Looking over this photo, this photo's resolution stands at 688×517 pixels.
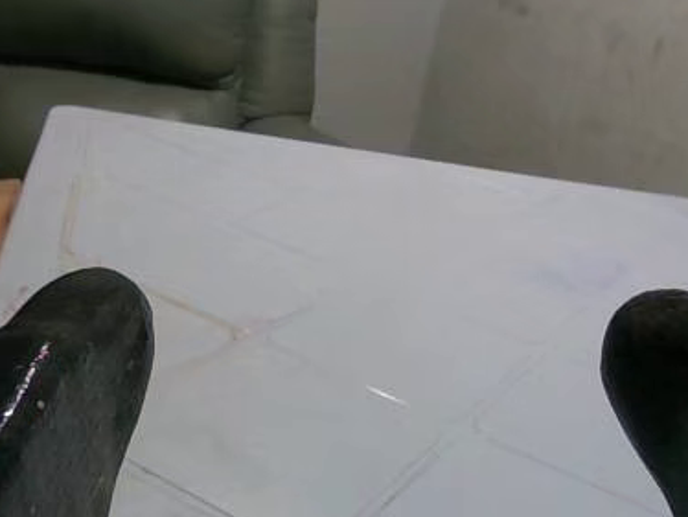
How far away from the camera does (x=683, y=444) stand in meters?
0.09

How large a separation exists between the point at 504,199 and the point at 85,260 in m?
0.46

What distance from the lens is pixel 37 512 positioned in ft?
0.22

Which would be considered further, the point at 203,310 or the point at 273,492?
the point at 203,310

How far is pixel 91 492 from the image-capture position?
0.08 m

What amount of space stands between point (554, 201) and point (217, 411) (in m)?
0.55

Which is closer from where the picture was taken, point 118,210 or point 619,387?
point 619,387

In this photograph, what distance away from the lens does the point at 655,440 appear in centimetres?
9.4

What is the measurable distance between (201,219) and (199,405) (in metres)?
0.22

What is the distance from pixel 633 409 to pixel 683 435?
1.1 centimetres

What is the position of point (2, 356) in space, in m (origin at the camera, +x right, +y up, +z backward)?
(-0.034, -0.010, -0.073)

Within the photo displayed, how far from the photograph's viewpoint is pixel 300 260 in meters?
0.49

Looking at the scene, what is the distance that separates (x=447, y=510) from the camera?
29.6 centimetres

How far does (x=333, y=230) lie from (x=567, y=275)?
0.18 meters

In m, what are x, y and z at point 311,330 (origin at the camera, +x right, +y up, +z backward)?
(-0.018, -0.039, -0.406)

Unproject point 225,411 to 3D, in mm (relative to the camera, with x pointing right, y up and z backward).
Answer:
(-52, -66, -322)

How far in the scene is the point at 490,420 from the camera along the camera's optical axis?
0.36 m

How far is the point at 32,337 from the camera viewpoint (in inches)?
3.02

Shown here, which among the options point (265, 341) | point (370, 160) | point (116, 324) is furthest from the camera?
point (370, 160)

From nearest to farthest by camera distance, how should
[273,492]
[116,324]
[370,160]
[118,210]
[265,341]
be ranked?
[116,324] < [273,492] < [265,341] < [118,210] < [370,160]

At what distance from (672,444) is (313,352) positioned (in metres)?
0.30

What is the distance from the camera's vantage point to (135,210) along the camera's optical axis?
0.51 m

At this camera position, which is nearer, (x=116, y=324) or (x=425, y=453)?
(x=116, y=324)
